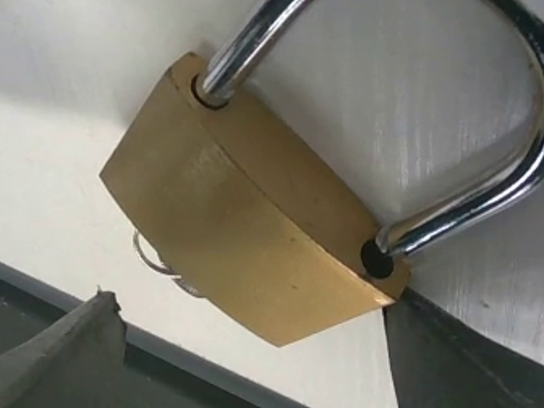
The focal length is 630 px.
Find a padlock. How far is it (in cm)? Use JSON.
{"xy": [264, 232], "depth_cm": 13.2}
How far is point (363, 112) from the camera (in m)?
0.119
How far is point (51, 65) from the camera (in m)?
0.167
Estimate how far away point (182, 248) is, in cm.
15.2
